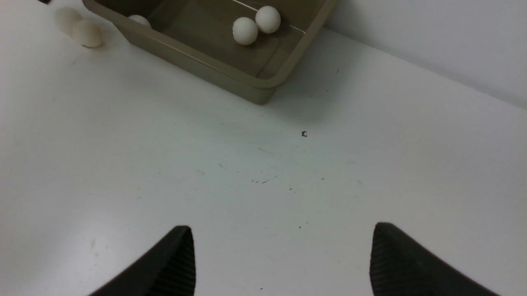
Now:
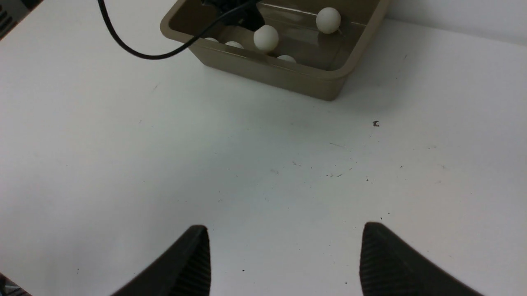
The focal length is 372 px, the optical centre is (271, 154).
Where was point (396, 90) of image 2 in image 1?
[326, 102]
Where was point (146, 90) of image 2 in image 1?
[60, 65]
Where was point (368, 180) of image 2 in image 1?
[290, 190]
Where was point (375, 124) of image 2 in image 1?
[303, 134]
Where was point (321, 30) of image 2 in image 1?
[260, 27]
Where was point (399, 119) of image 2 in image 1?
[326, 132]
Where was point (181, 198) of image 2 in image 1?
[92, 193]
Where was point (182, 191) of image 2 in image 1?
[94, 186]
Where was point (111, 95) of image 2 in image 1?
[18, 65]
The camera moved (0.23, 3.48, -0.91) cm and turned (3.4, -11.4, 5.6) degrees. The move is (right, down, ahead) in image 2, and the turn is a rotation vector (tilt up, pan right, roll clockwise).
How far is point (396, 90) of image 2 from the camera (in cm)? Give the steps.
In image 1: (326, 102)
Lens distortion: small
Corrected for the turn = (326, 102) rotated by (-3.4, 11.4, -5.6) degrees = (400, 113)
Disparity in y = 113 - 90 = 23 px
Pixels from centre = 113 - 154 = -41 px
Depth = (focal length * move down - pixels from centre * move ahead) / disparity = (372 * 3.48 - (-41) * (-0.91)) / 23 = (1294.56 - 37.31) / 23 = 1257.25 / 23 = 54.7 cm
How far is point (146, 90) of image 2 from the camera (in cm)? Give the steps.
In image 1: (60, 65)
Lens distortion: small
Corrected for the turn = (60, 65) rotated by (-3.4, 11.4, -5.6) degrees = (145, 110)
Disparity in y = 110 - 90 = 20 px
Pixels from centre = 110 - 154 = -44 px
Depth = (focal length * move down - pixels from centre * move ahead) / disparity = (372 * 3.48 - (-44) * (-0.91)) / 20 = (1294.56 - 40.04) / 20 = 1254.52 / 20 = 62.7 cm
